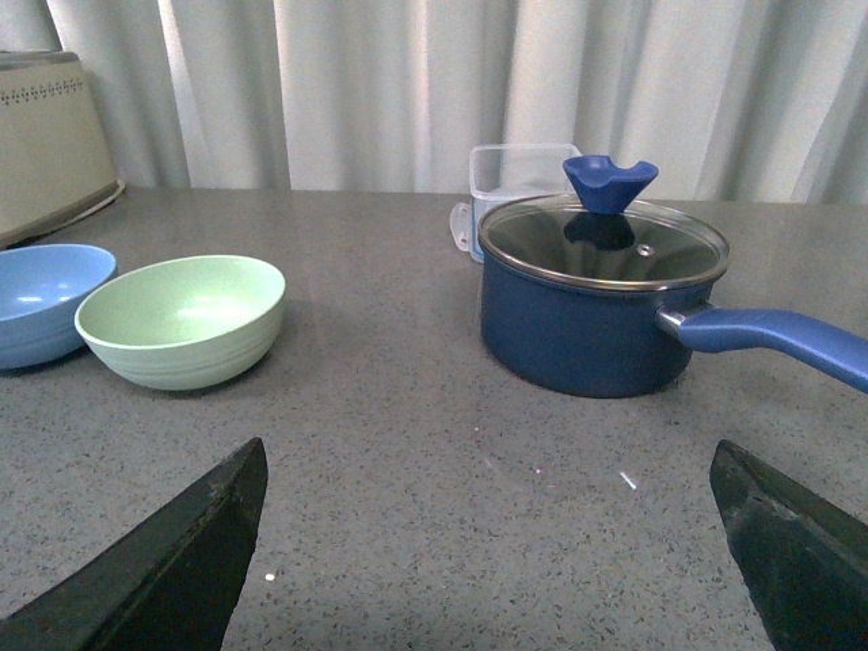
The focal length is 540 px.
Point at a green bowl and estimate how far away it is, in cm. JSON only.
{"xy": [182, 324], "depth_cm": 43.0}
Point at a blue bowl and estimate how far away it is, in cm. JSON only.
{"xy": [46, 278], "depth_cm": 47.0}
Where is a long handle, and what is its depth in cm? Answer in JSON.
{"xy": [709, 328], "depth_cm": 29.6}
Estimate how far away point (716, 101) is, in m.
0.680
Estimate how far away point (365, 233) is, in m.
0.637
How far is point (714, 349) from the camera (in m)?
0.301
